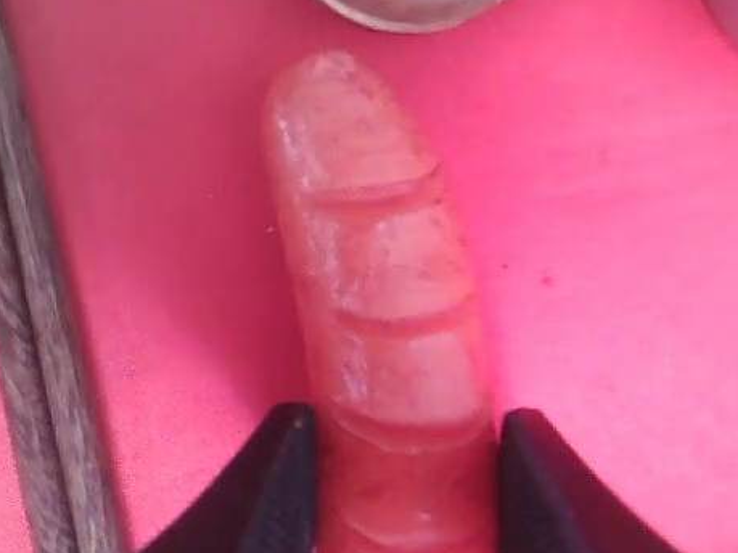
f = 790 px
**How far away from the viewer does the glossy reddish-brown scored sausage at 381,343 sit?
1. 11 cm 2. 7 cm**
1

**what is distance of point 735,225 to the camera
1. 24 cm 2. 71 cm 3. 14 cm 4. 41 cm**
3

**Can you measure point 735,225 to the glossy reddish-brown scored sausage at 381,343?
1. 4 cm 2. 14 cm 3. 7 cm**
3

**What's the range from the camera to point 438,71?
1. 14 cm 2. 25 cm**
1

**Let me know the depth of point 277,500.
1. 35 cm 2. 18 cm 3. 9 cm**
3

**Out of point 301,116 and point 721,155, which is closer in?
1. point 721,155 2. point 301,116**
2

